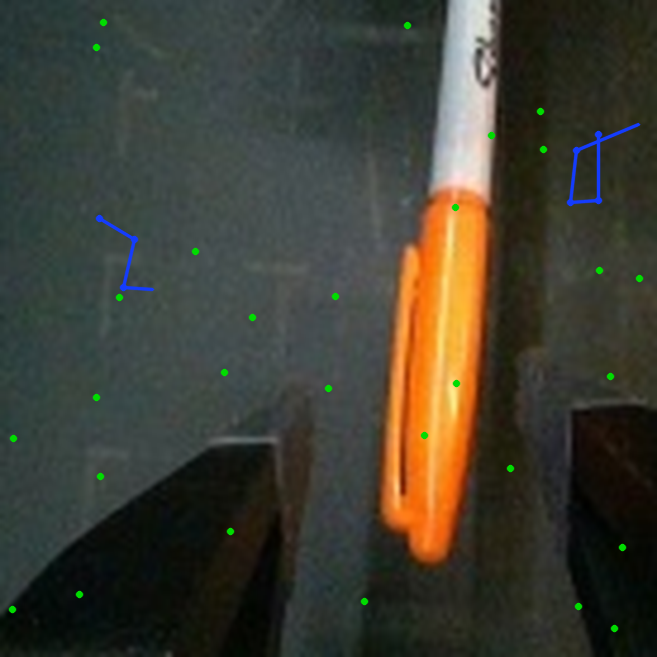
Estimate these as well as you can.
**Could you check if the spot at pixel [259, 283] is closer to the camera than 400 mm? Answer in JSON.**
{"result": true}

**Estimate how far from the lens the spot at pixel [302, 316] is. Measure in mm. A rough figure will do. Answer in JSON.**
{"result_mm": 207}

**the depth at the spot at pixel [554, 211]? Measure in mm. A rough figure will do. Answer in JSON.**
{"result_mm": 200}

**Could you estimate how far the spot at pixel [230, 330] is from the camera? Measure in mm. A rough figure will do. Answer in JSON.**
{"result_mm": 210}

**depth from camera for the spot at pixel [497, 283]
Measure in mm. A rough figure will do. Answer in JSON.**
{"result_mm": 200}

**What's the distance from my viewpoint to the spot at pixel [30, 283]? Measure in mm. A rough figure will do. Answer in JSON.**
{"result_mm": 221}

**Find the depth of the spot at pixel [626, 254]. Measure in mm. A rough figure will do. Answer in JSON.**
{"result_mm": 196}

